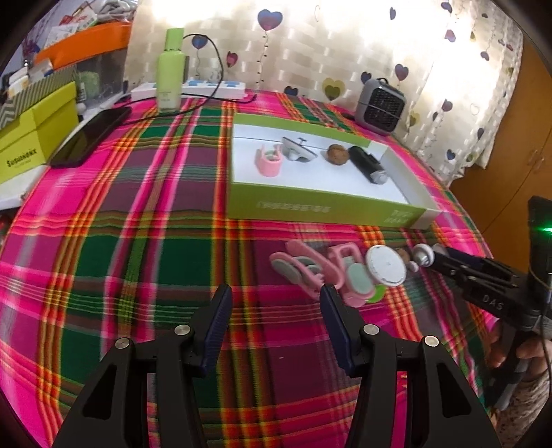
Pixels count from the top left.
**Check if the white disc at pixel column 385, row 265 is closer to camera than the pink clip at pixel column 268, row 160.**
yes

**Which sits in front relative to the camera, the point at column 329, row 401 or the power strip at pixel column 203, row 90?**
the point at column 329, row 401

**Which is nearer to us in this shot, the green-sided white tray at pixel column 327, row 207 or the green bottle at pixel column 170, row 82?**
the green-sided white tray

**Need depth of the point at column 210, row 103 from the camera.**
32.7 centimetres

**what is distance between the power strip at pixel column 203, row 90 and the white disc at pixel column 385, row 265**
43.2 centimetres

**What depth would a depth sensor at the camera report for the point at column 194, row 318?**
8.2 centimetres

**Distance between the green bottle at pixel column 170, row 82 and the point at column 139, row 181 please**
20.7 centimetres

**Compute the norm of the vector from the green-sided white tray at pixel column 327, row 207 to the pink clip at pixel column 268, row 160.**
7.6 centimetres

